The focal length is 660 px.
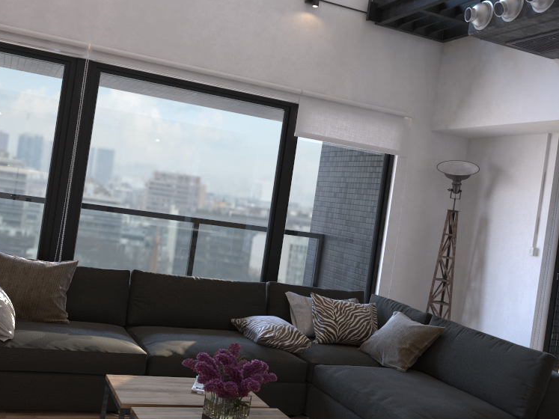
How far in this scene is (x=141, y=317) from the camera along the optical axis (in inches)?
165

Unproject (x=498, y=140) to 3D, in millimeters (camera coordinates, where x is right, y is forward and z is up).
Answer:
(1777, 5476, 565)

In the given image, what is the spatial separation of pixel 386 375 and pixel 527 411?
0.75 m

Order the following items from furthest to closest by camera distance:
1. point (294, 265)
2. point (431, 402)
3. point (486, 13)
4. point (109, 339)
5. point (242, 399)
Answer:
point (294, 265) → point (486, 13) → point (109, 339) → point (431, 402) → point (242, 399)

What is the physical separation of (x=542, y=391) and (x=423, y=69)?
3.05 m

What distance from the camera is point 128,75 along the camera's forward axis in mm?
4675

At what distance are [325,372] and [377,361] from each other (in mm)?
498

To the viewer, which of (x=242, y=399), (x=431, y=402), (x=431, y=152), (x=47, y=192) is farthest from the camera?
(x=431, y=152)

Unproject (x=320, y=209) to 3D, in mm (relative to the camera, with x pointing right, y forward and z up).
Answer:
(330, 5369, 4)

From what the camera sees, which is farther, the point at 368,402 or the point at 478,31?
the point at 478,31

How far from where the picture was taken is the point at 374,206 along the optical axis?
5.57 meters

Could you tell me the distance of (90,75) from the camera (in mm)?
4555

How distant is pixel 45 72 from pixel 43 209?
0.94 metres

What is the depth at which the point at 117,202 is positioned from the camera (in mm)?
4713

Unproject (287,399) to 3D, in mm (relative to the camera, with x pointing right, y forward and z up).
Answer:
(47, 3876, -1106)

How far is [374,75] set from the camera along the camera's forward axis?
540cm

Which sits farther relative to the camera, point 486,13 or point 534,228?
point 534,228

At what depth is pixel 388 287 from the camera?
5.57 meters

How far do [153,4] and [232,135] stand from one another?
1100 mm

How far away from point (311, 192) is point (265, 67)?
1.06 m

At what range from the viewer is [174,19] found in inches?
186

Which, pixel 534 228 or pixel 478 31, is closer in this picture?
pixel 478 31

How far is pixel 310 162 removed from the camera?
17.4 feet
